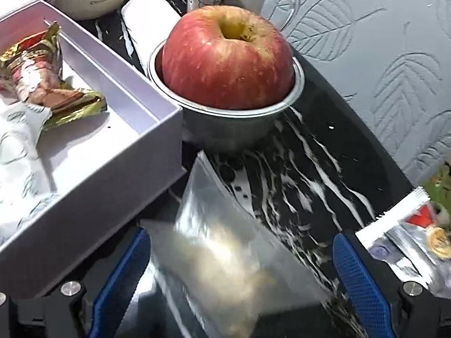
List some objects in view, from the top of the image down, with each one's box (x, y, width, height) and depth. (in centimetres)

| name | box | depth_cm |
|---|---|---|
| red apple | [161, 5, 133, 105] | 13.2 |
| metal bowl | [148, 43, 157, 109] | 15.5 |

